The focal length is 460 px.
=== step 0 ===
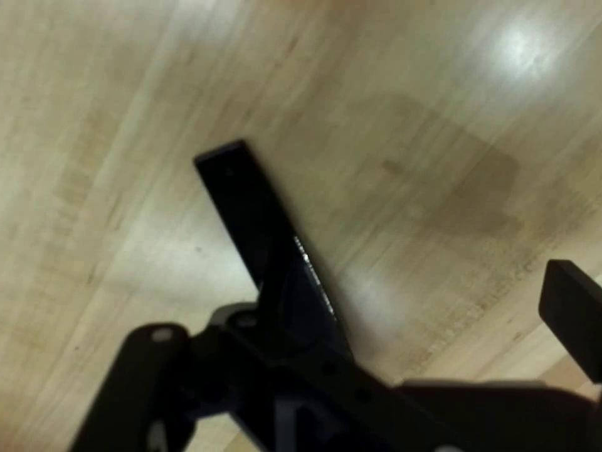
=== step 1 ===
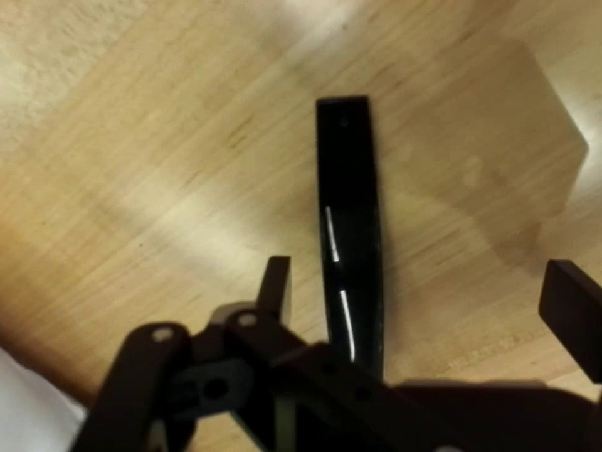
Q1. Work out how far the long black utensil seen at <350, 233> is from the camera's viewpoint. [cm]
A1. 16.3 cm

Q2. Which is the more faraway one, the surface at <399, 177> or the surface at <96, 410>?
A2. the surface at <399, 177>

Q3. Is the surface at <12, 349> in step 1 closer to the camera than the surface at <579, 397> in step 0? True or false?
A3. false

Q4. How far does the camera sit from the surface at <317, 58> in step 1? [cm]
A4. 13.8 cm

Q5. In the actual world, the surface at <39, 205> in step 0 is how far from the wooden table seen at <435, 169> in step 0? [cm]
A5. 12.2 cm

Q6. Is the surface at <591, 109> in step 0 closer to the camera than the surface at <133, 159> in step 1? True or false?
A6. true

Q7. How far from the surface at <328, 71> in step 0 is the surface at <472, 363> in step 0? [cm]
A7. 14.3 cm

